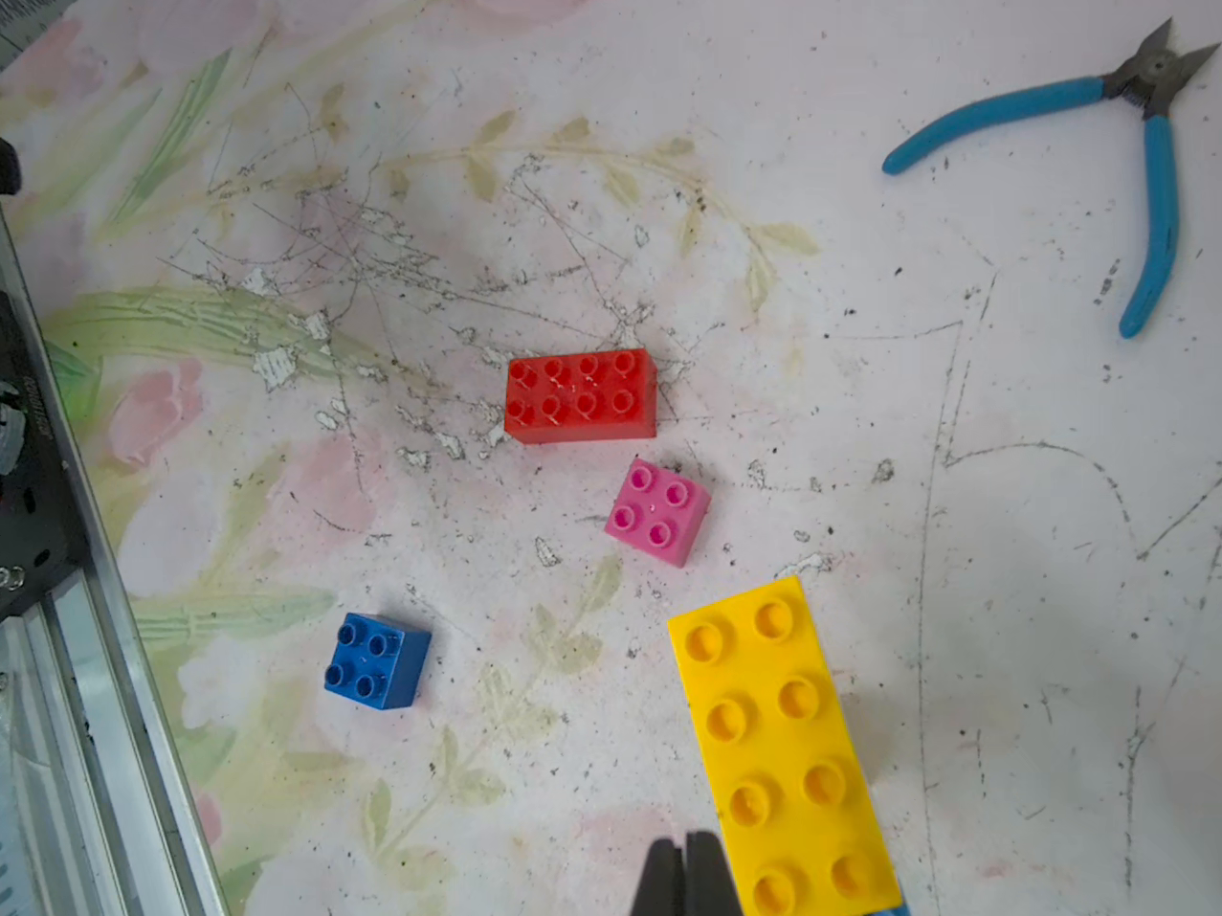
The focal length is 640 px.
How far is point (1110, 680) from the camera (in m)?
0.225
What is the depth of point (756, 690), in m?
0.140
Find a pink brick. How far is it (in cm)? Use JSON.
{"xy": [660, 505], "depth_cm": 25.6}
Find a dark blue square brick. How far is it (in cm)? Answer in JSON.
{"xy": [380, 653], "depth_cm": 27.0}
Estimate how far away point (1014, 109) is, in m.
0.266
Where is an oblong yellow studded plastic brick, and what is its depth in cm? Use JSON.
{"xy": [801, 833], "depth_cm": 13.2}
